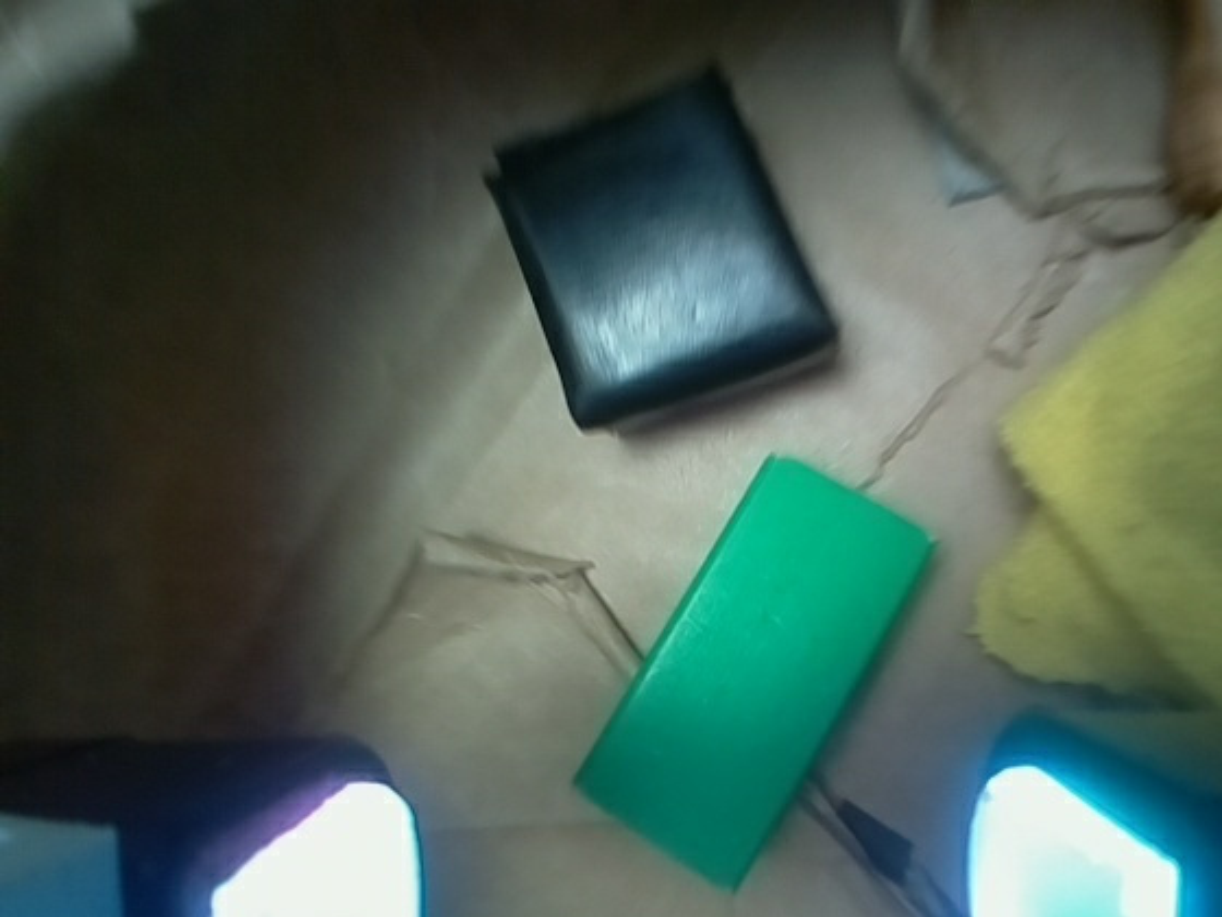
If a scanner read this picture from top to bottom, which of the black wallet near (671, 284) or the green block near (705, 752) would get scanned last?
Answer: The green block.
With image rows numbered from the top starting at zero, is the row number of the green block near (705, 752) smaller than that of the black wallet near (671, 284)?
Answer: No.
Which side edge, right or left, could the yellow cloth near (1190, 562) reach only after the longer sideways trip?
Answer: Left.
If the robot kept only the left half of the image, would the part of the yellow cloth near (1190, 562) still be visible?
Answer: No.
